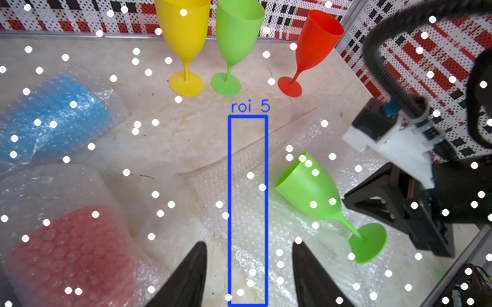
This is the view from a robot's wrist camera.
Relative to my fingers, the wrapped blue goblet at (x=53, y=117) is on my left.
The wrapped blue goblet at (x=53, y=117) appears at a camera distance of 218 mm.
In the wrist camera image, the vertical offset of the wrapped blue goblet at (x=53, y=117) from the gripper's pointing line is 27 mm up.
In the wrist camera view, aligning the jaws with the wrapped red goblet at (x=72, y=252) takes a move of 162 mm left and 61 mm down.
